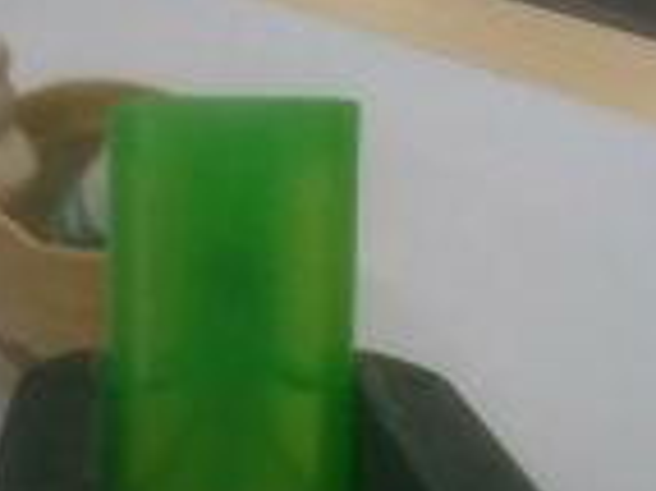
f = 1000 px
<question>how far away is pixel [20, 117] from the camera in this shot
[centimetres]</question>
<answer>The camera is 25.2 centimetres from pixel [20, 117].</answer>
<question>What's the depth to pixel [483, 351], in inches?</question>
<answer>Its depth is about 12.2 inches.</answer>
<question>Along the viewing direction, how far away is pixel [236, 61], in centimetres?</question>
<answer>About 43.4 centimetres.</answer>
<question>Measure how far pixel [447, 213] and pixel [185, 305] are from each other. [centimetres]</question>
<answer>Somewhere around 28.6 centimetres.</answer>
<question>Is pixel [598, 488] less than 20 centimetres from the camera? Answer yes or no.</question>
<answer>No.</answer>
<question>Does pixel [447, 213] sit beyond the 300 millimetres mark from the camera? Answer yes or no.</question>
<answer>Yes.</answer>
